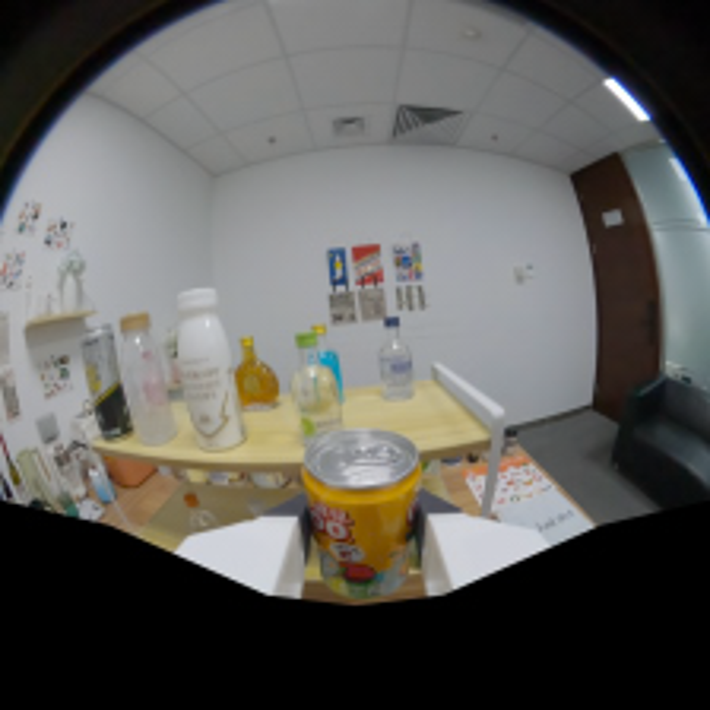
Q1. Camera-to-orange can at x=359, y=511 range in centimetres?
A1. 8.4

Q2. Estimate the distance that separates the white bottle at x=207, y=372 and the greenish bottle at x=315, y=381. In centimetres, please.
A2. 9.5

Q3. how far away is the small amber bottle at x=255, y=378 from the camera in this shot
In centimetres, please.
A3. 32.8

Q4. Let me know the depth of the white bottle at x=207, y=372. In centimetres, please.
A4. 21.3

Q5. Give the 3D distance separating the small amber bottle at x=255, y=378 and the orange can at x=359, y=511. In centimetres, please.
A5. 27.5

